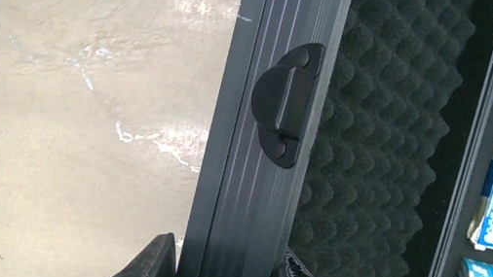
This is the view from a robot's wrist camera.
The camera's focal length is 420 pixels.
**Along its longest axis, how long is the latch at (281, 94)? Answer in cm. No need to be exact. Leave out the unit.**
3

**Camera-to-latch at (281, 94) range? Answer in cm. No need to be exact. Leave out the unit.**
11

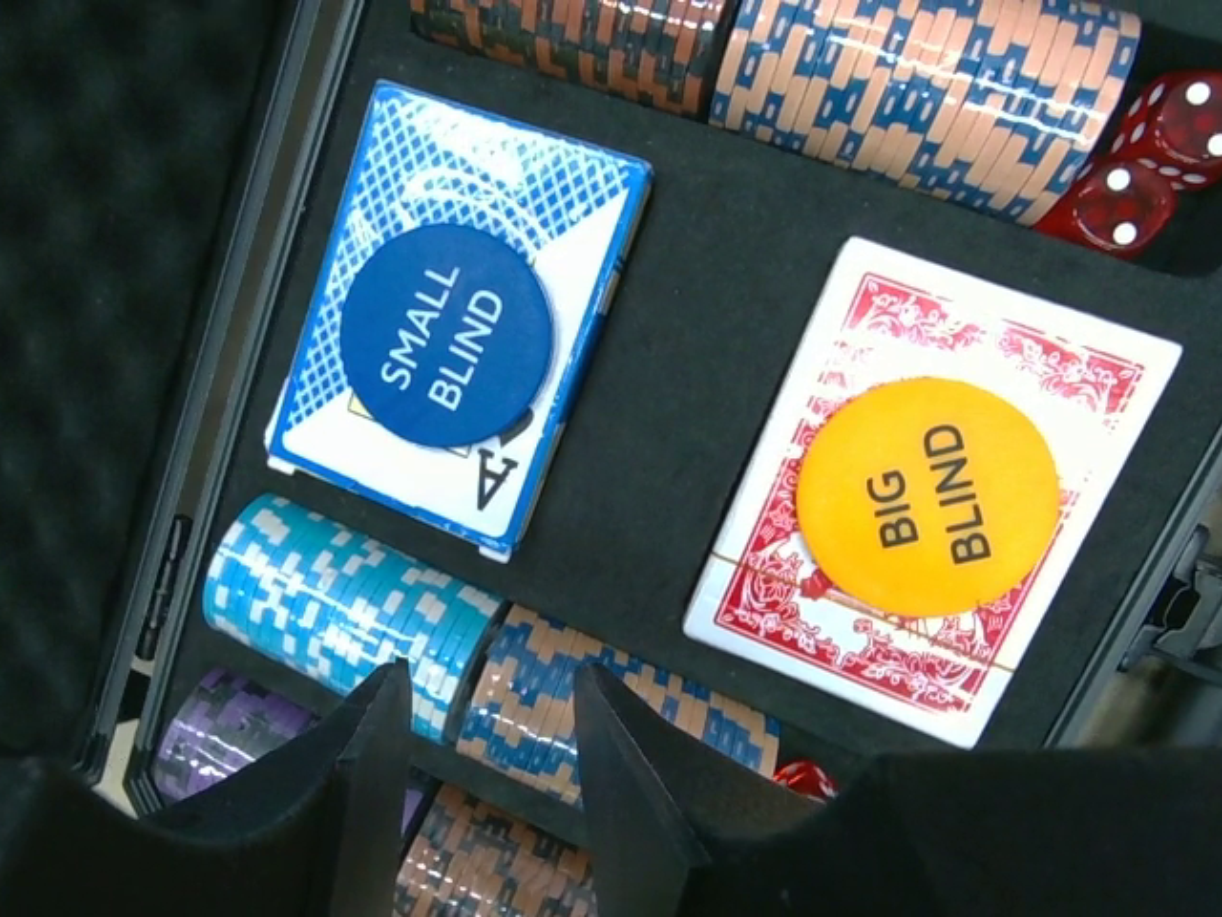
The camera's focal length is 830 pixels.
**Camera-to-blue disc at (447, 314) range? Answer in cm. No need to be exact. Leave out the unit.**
18

